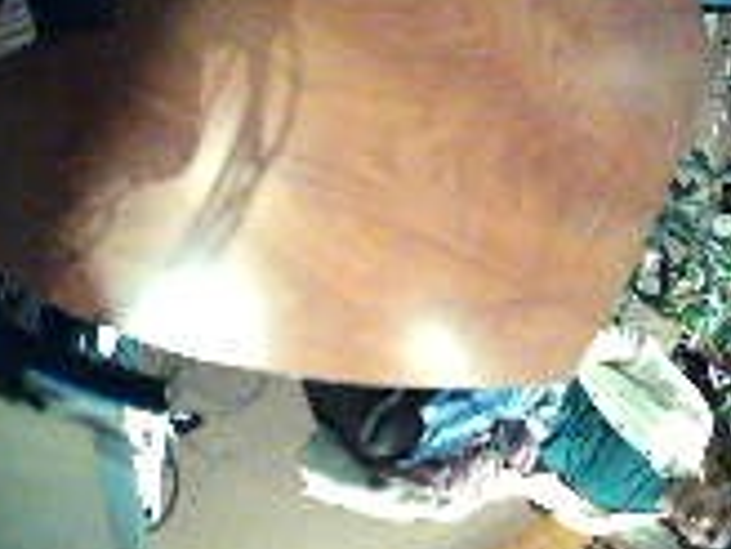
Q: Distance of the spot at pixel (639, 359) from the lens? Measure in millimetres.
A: About 710 mm from the camera.
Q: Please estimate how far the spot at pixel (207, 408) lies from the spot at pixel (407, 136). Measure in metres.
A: Somewhere around 1.239 m.
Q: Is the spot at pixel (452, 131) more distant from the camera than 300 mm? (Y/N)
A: N
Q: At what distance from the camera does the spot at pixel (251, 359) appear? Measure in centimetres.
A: Close to 21.2 cm.
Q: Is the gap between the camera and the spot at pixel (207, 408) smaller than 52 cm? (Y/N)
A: N
